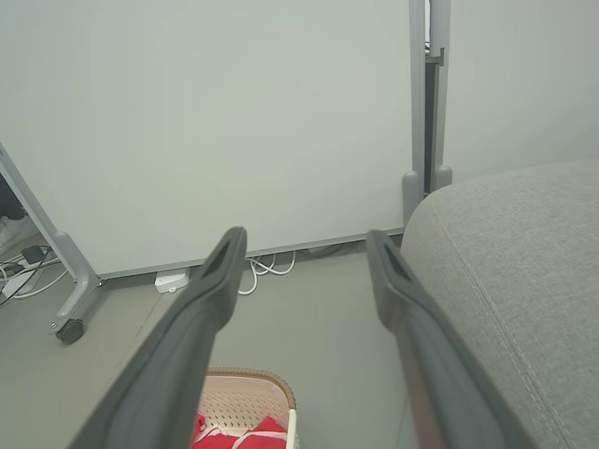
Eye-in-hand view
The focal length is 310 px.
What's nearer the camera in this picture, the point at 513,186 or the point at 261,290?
point at 513,186

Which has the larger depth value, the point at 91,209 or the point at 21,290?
point at 21,290

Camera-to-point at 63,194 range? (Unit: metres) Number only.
0.786

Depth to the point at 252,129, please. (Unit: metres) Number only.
0.687

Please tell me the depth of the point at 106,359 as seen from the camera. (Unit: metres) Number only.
0.745

